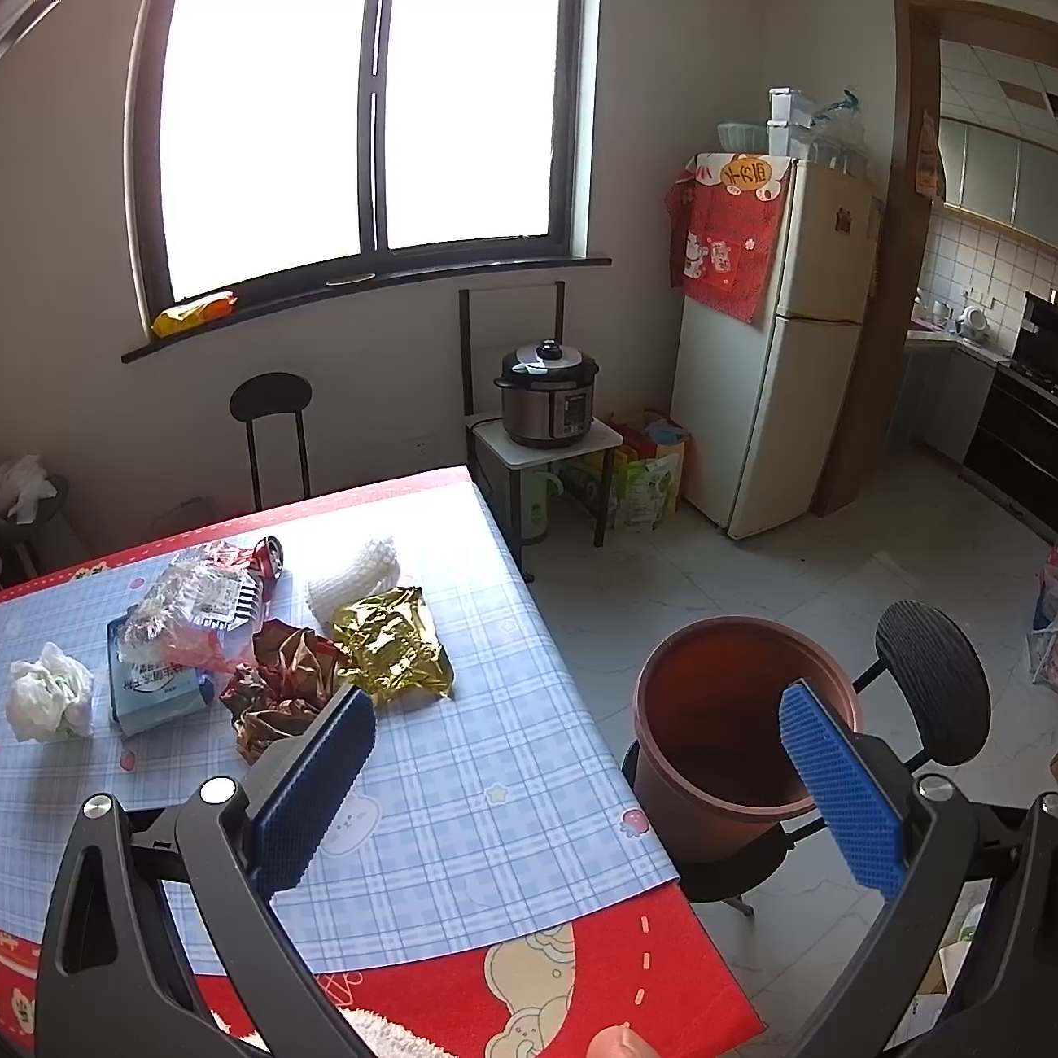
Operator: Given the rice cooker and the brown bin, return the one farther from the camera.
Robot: The rice cooker.
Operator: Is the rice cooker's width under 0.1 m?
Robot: No.
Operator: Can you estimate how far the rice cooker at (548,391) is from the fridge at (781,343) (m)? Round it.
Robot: About 0.7 m.
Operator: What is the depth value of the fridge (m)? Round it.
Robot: About 1.3 m.
